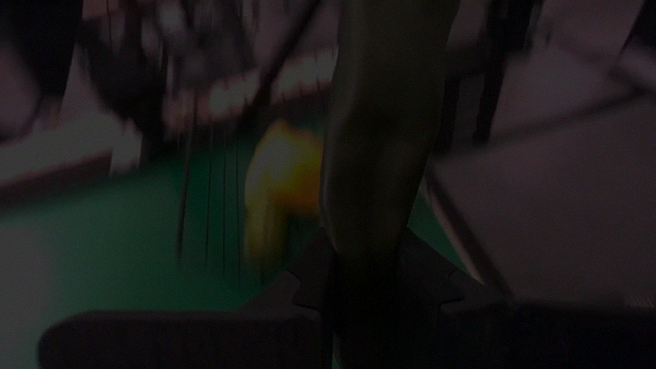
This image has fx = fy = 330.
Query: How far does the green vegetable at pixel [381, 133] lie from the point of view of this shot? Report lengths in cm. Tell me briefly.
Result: Looking through the camera, the green vegetable at pixel [381, 133] is about 7.9 cm away.
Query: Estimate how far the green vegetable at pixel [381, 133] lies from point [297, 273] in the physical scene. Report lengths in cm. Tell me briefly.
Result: distance from point [297, 273] to the green vegetable at pixel [381, 133] is roughly 3.7 cm
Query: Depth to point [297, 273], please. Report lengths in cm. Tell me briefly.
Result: Looking through the camera, point [297, 273] is about 7.3 cm away.
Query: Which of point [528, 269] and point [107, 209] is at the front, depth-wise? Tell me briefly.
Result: In the comparison between point [528, 269] and point [107, 209], the closer to the camera is point [107, 209].
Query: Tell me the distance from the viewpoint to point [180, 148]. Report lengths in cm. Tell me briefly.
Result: Point [180, 148] is at a depth of 54.9 cm.
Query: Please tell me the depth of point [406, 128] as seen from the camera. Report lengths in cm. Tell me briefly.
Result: Point [406, 128] lies at roughly 7.9 cm from the camera.
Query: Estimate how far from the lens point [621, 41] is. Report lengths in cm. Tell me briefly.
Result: The range from the camera to point [621, 41] is 171.1 cm.
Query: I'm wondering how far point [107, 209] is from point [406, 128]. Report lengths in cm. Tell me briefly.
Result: The distance from point [406, 128] to point [107, 209] is 55.1 cm.
